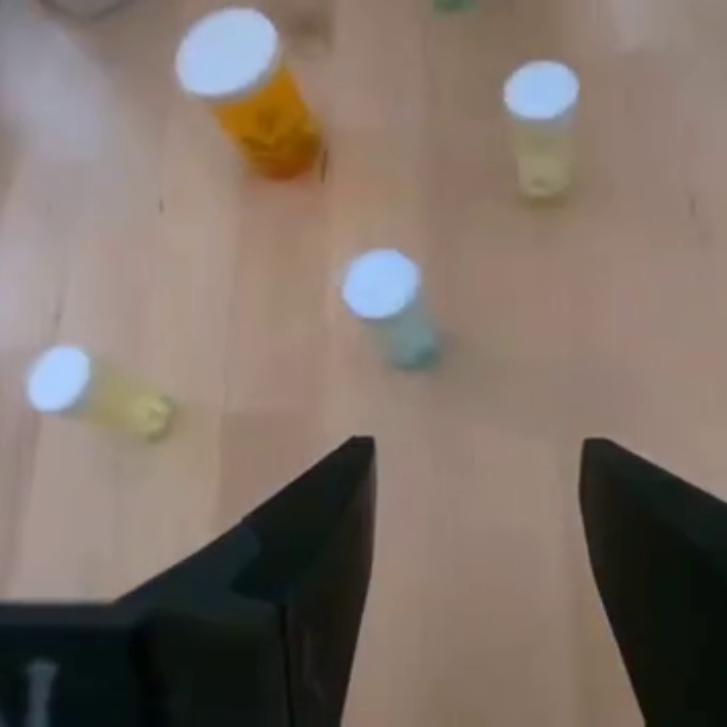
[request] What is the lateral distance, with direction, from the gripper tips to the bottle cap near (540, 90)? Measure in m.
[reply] 0.032 meters right
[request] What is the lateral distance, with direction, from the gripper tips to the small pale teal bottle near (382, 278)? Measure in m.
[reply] 0.024 meters left
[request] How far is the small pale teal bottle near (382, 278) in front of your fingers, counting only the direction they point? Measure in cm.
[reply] 12.5 centimeters
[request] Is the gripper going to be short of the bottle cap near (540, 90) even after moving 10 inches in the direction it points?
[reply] no
